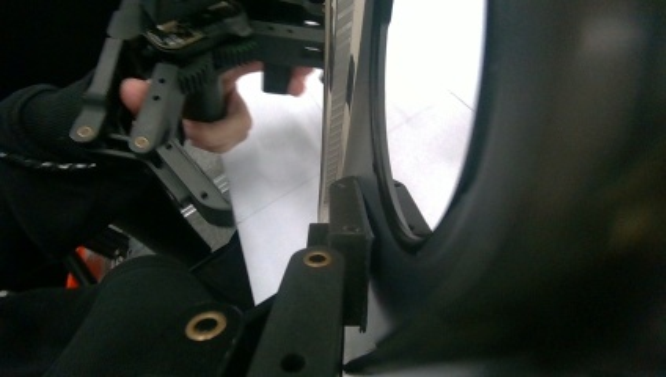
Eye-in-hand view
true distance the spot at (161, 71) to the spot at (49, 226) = 8.9 in
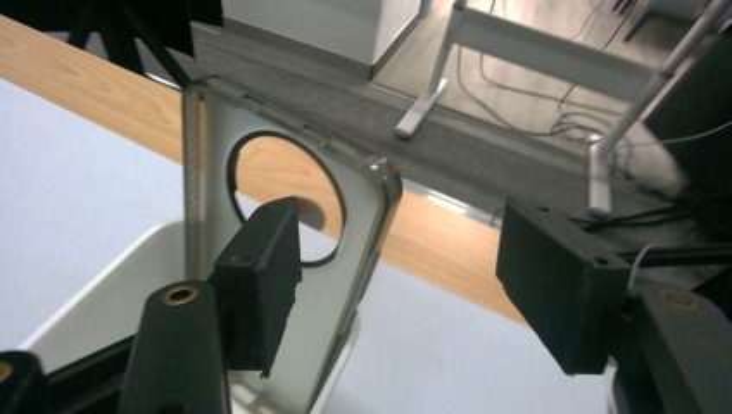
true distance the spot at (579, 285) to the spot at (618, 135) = 69.8 in
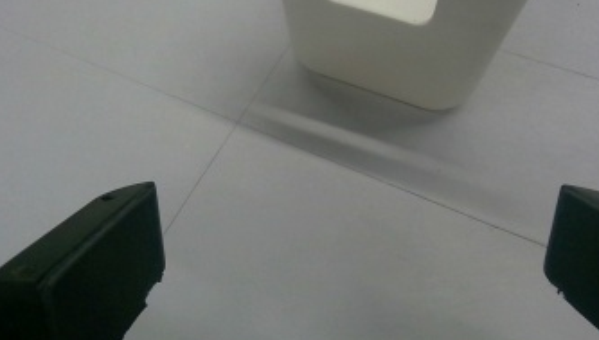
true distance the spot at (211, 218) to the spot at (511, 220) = 5.0 in
